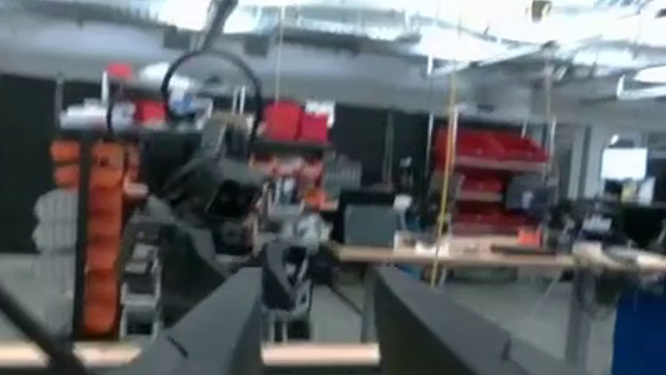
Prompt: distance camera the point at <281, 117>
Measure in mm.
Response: 2404

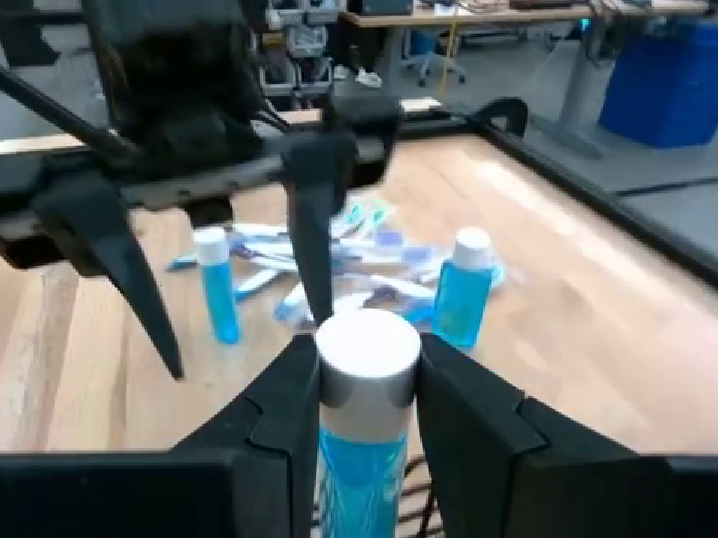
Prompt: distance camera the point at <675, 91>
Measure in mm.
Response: 2880

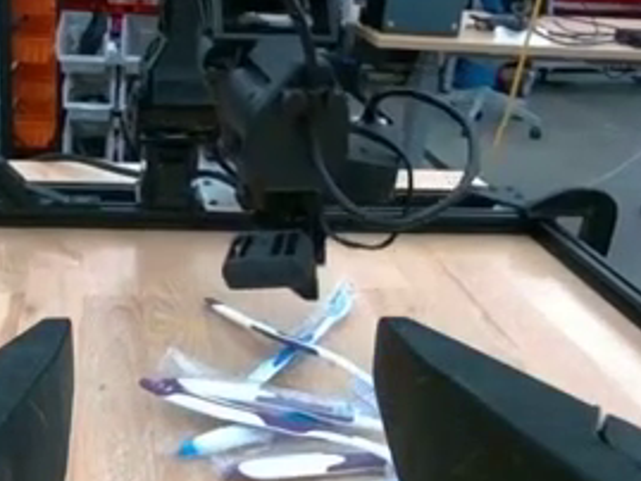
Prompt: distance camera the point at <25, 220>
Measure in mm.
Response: 689

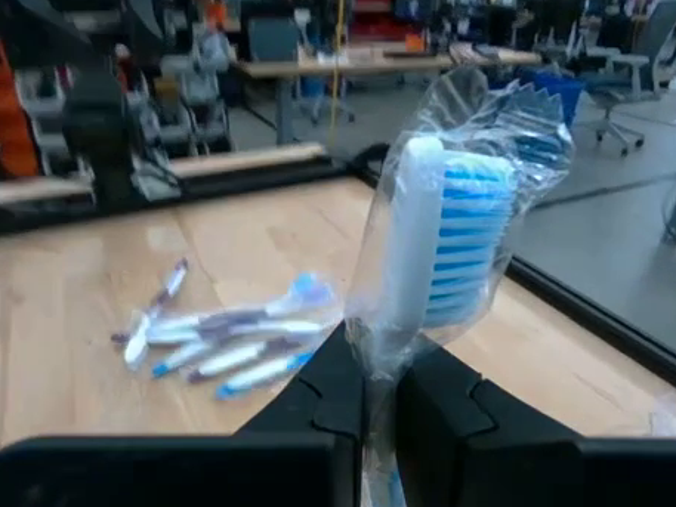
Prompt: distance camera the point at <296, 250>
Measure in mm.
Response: 574

